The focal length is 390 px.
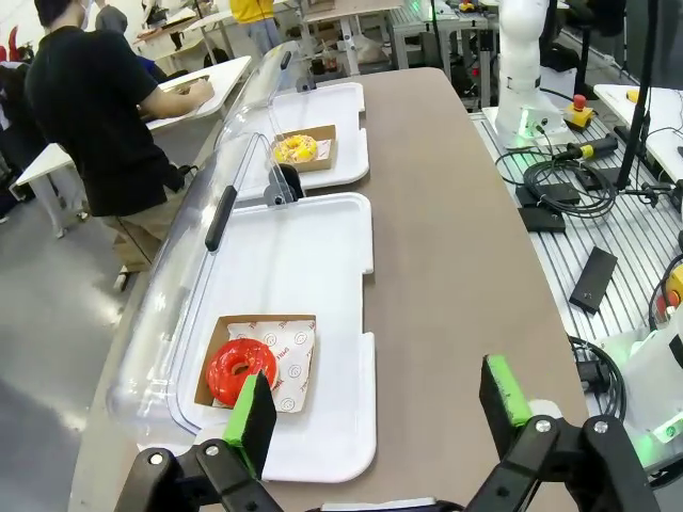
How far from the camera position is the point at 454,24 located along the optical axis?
1946 mm

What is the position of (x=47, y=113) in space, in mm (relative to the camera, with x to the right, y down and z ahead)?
(-763, -384, 746)

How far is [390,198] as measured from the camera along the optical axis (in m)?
0.662

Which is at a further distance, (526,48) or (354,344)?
(526,48)

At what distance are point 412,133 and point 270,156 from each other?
356 mm

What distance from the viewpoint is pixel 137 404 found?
0.967ft

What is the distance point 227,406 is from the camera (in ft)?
1.408

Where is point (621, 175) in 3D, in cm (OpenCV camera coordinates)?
(58.2, -17.8, 63.9)

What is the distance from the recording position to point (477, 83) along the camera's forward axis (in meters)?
2.407

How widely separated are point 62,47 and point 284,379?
3.041 ft

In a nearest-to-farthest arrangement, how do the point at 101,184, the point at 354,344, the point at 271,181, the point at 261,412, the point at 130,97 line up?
the point at 261,412 → the point at 354,344 → the point at 271,181 → the point at 130,97 → the point at 101,184

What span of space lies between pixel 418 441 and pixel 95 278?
7.530 feet

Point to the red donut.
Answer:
(240, 368)

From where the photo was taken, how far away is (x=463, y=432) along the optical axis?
1.261 feet

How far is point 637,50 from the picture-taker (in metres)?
2.231

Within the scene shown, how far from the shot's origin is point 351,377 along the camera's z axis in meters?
0.448

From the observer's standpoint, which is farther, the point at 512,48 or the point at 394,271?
the point at 512,48

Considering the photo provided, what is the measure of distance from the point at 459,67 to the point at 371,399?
274.4cm
